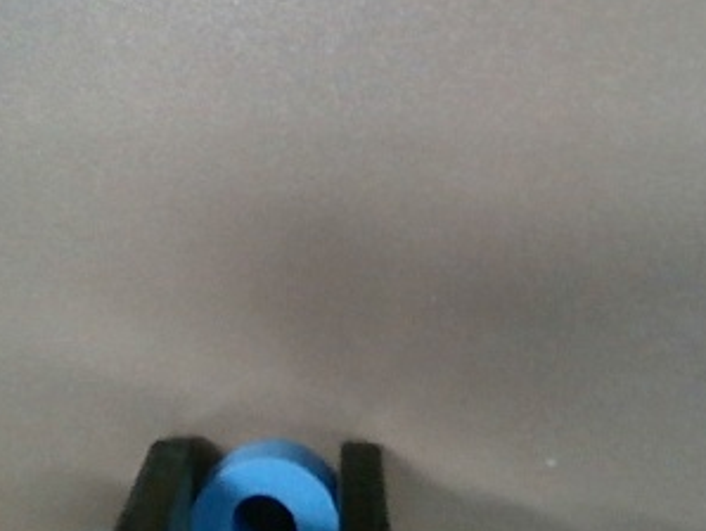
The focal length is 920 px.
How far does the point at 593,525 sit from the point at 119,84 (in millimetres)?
110

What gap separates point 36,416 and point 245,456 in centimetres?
3.8

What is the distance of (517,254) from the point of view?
154mm

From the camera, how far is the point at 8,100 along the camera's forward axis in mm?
152

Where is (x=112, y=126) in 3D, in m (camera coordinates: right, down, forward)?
(-0.041, -0.024, 0.153)

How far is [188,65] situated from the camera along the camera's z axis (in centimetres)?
15.0

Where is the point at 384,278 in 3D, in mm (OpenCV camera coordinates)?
(5, 2, 156)

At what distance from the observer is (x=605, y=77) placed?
14.8cm

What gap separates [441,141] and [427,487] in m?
0.06

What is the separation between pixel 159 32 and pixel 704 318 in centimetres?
10.3

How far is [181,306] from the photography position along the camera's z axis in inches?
6.23

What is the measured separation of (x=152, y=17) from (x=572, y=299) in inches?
3.32

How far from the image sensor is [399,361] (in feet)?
0.52

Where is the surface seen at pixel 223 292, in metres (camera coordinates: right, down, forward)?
(-0.022, 0.004, 0.157)

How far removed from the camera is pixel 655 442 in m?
0.16

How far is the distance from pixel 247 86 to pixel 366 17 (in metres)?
0.02

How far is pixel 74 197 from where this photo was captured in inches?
6.11

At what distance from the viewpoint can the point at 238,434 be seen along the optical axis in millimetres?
162
